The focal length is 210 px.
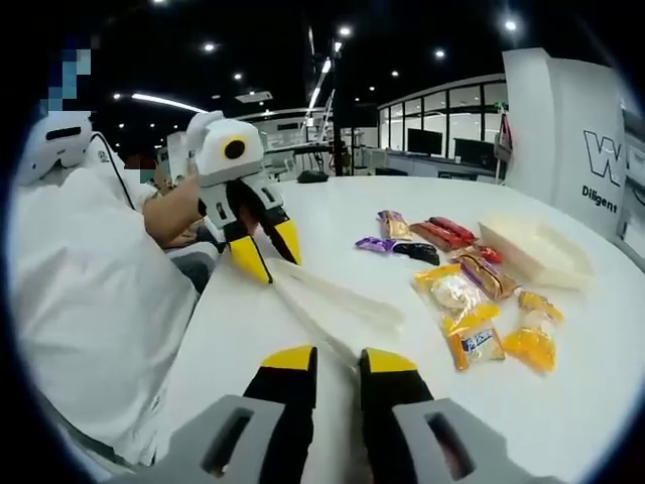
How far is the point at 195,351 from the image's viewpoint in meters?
0.117

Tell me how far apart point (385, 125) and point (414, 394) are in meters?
6.032

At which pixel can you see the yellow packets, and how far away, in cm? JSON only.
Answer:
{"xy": [469, 328], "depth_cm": 11.8}

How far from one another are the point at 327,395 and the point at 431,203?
1.409ft

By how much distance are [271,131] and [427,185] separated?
526.8 centimetres

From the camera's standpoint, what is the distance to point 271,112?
4347 mm

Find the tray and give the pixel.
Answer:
(536,252)

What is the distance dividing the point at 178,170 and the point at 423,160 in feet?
16.132

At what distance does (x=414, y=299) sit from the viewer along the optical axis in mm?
162

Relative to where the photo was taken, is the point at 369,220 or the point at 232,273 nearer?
the point at 232,273

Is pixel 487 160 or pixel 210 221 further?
pixel 487 160

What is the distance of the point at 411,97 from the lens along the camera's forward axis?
11.866ft

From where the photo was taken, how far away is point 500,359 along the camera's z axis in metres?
0.097

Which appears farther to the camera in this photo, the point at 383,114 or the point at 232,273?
the point at 383,114

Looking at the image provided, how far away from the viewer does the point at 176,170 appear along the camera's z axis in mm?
3625

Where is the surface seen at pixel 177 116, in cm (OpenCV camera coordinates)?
(-355.0, -311.0, 305.9)

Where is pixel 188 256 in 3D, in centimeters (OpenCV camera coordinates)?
(-35.1, 0.8, 42.7)

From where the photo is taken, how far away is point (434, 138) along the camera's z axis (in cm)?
238.2

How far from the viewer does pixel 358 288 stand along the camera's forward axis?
18.0 cm
